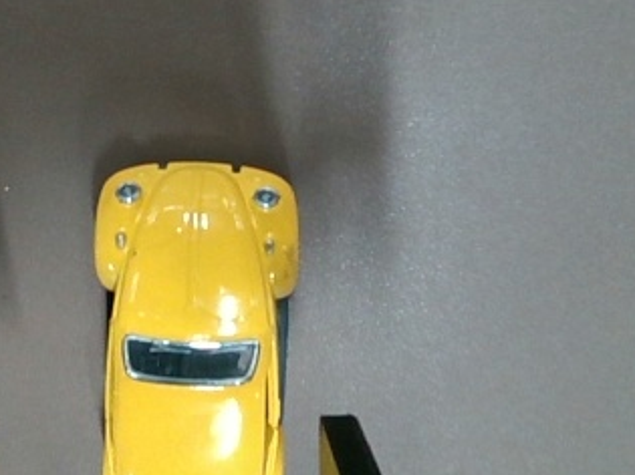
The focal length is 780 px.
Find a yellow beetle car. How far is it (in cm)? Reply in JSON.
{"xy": [194, 238], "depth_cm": 15.9}
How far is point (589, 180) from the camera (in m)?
0.18
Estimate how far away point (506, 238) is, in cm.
18.5
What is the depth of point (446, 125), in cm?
17.8
